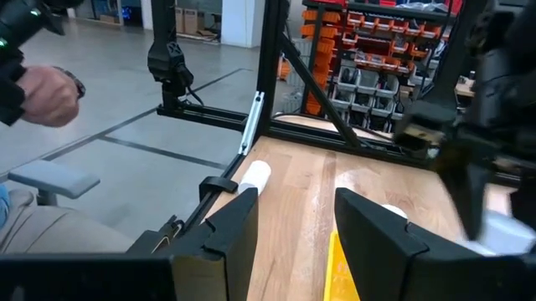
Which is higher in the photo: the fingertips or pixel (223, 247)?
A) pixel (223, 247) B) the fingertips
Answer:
B
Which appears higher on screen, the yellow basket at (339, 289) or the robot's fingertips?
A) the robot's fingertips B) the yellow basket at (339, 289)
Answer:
A
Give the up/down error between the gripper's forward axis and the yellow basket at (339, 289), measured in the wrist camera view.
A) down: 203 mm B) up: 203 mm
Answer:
A
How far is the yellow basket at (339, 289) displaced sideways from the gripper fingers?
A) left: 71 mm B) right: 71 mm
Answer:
B
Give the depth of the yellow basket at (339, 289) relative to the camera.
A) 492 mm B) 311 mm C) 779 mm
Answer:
B
